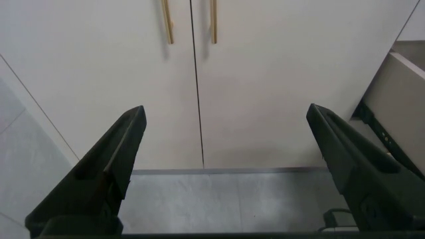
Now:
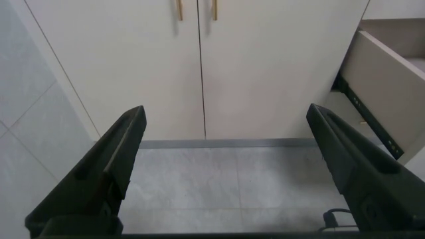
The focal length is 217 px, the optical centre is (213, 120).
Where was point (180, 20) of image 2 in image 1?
[171, 43]
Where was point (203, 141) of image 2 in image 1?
[201, 170]
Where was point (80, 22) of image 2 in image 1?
[45, 44]
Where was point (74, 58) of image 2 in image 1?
[43, 85]
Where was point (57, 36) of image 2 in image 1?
[19, 60]
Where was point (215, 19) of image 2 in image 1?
[214, 42]
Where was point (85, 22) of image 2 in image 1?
[52, 45]
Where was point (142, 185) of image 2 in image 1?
[132, 220]
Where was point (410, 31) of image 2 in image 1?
out of view
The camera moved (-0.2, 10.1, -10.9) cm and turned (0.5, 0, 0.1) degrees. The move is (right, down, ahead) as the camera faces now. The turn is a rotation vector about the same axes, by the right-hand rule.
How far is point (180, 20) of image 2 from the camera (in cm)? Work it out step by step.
In image 1: (171, 43)
Lens distortion: small
With the camera's turn undone = (171, 43) rotated by (-0.5, 0, -0.1) degrees = (171, 45)
Parallax in y = 45 - 20 = 25 px
Pixels from centre = 45 - 120 = -75 px
Depth = (focal length * move down - pixels from centre * move ahead) / parallax = (217 * 10.1 - (-75) * (-10.9)) / 25 = (2191.7 - 817.5) / 25 = 1374.2 / 25 = 55.0 cm
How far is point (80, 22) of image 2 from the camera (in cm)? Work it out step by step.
In image 1: (45, 44)
Lens distortion: small
With the camera's turn undone = (45, 44) rotated by (-0.5, 0, -0.1) degrees = (45, 46)
Parallax in x = 45 - 80 = -35 px
Pixels from centre = 45 - 213 = -168 px
Depth = (focal length * move right - pixels from centre * move ahead) / parallax = (217 * (-0.2) - (-168) * (-10.9)) / (-35) = (-43.4 - 1831.2) / (-35) = -1874.6 / (-35) = 53.6 cm
